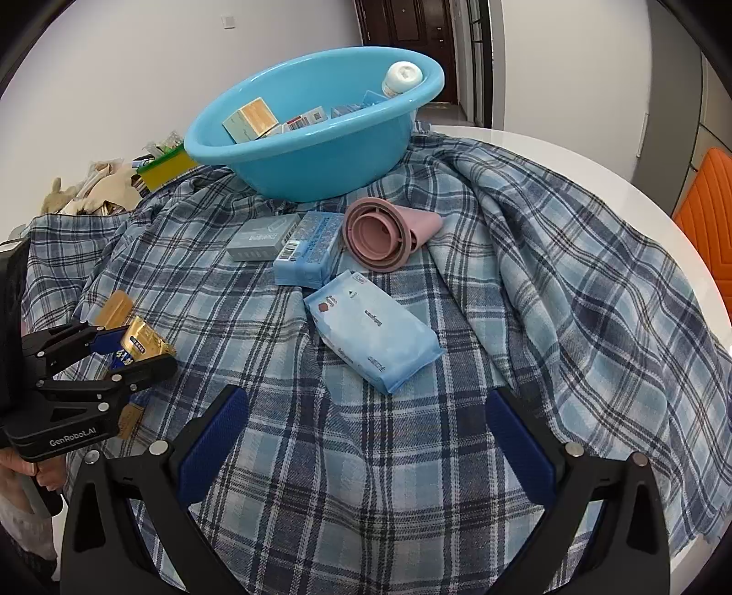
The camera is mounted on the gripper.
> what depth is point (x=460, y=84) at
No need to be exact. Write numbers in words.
two thousand six hundred thirty-two millimetres
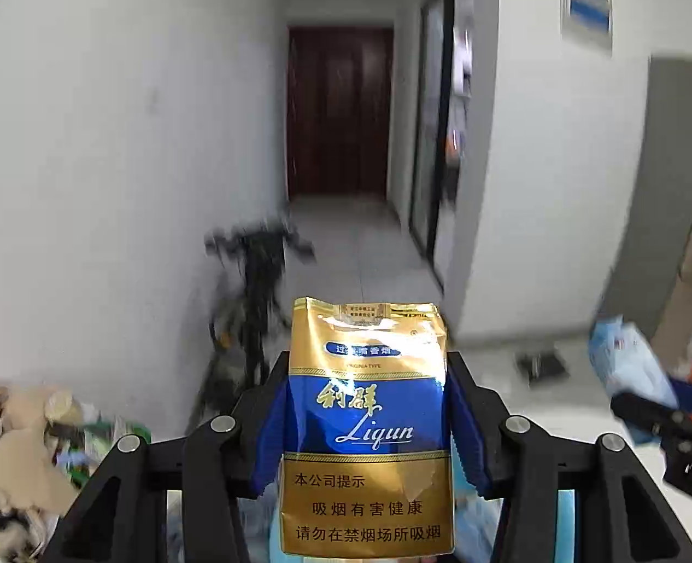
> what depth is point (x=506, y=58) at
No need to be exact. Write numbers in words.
one thousand fifteen millimetres
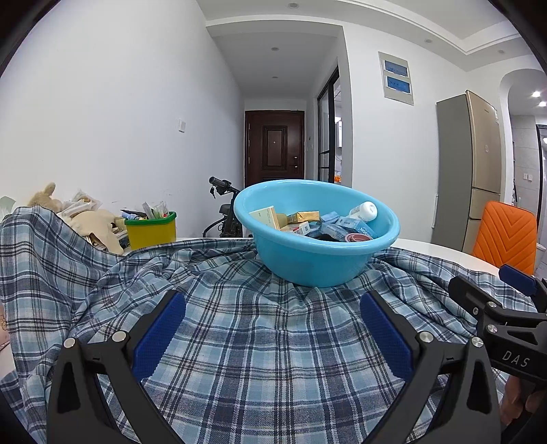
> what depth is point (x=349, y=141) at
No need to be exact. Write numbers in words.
one thousand five hundred fifty-four millimetres
